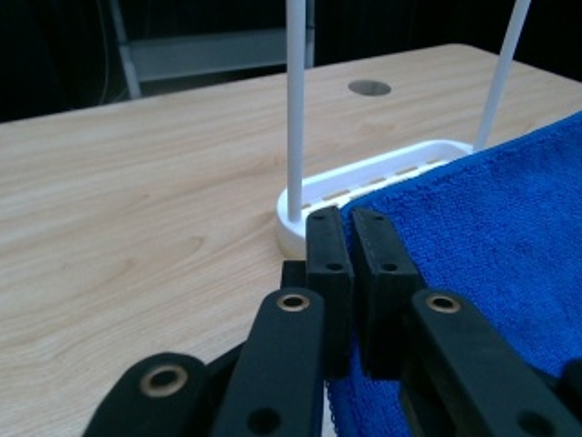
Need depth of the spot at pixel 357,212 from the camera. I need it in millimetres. 118
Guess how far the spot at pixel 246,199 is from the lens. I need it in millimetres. 280
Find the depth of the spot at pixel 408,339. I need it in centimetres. 7.4
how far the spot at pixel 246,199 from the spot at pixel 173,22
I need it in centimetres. 178.3
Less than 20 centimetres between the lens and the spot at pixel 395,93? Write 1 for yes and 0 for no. 0
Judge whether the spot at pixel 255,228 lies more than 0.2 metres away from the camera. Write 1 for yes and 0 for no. 1
